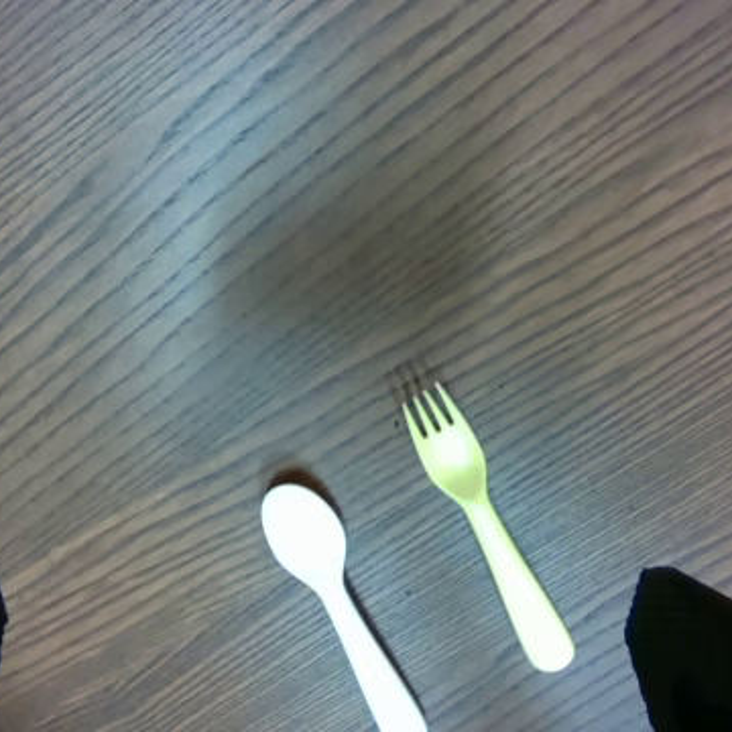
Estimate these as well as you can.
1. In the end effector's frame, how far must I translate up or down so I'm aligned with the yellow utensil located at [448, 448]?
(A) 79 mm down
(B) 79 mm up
(A)
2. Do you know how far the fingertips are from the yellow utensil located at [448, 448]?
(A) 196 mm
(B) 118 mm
(A)
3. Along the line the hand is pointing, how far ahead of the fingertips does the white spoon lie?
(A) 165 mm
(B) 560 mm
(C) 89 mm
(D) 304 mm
(A)
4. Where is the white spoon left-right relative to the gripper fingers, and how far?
4 mm left
